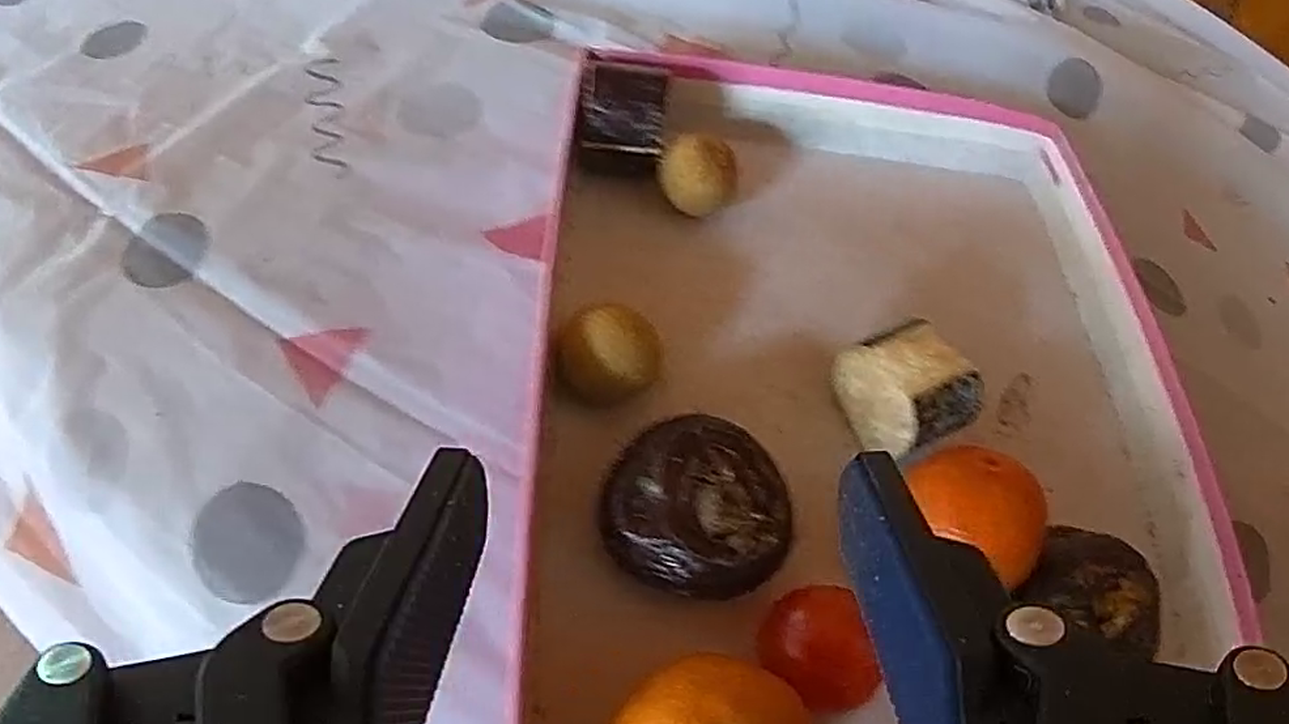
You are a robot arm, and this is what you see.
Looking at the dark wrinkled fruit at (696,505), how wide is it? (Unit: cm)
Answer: Roughly 4.3 cm.
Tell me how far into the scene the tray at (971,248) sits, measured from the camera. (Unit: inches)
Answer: Roughly 10.5 in.
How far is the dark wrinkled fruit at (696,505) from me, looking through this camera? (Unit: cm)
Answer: Roughly 16.7 cm.
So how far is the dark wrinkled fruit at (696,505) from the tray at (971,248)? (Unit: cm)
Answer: Roughly 15.4 cm.
